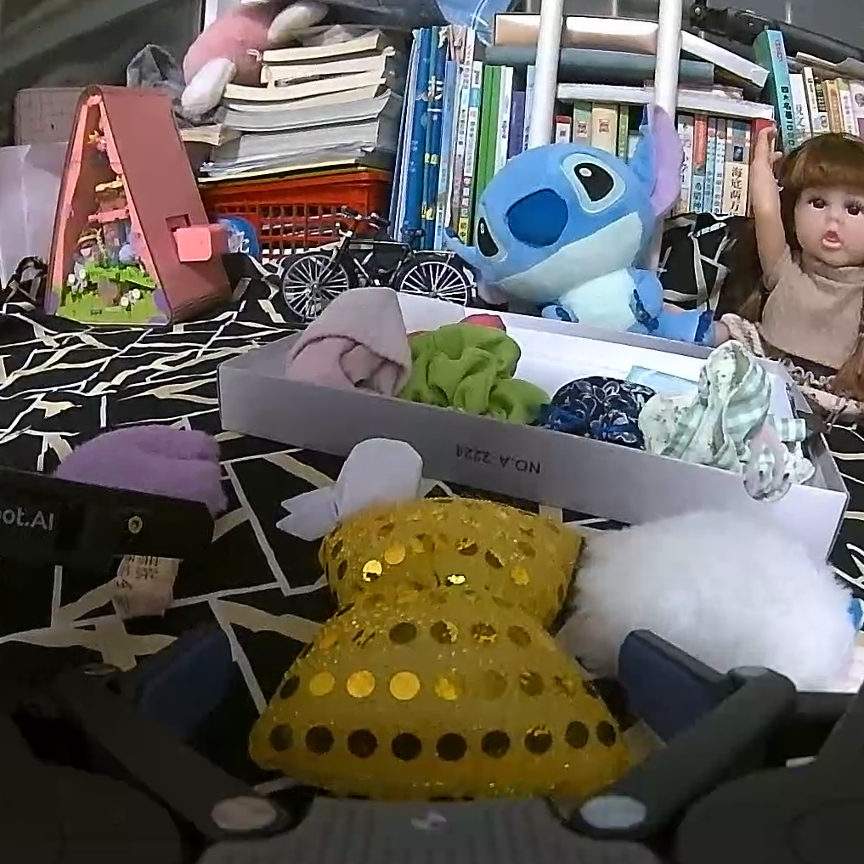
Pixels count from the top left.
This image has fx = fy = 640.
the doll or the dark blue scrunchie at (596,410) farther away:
the doll
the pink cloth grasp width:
5.2 centimeters
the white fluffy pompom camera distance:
15.1 centimeters
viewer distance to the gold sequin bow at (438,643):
12.2 centimeters
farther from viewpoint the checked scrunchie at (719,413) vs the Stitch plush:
the Stitch plush
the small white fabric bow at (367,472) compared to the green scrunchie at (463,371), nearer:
the small white fabric bow
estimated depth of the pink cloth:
29.6 centimeters
